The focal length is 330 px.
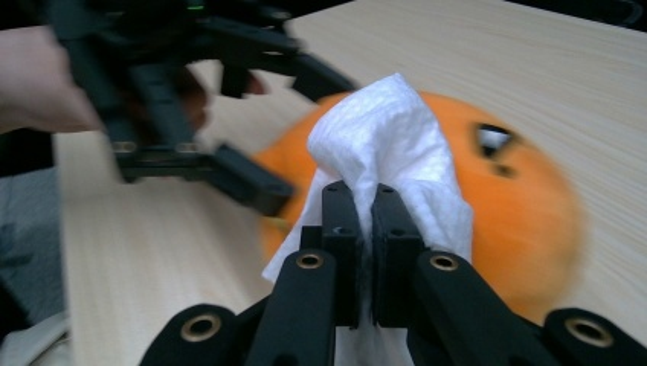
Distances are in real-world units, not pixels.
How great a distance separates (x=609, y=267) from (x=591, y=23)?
0.39 meters

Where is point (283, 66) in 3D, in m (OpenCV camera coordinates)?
(-0.021, -0.062, 0.177)

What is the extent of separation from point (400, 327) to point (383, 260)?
1.7 cm

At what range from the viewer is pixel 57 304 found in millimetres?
944

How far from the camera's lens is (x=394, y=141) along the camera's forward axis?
106 mm

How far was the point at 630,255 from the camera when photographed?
0.597 ft

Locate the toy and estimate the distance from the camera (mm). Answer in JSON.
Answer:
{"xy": [525, 221], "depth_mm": 91}

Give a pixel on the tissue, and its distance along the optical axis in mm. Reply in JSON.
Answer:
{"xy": [389, 128], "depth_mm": 103}

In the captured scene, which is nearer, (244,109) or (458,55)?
(244,109)

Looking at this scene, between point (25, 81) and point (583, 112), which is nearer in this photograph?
point (25, 81)

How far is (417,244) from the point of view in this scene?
0.07m

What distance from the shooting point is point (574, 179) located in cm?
22.6

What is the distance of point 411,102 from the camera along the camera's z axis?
111mm

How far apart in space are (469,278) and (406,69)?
335 millimetres

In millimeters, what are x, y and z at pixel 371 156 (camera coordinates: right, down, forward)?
(14, -8, 96)

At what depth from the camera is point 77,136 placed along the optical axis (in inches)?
12.43

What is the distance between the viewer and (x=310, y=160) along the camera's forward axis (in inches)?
4.64

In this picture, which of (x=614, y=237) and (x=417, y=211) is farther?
(x=614, y=237)

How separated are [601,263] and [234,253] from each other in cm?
20.9
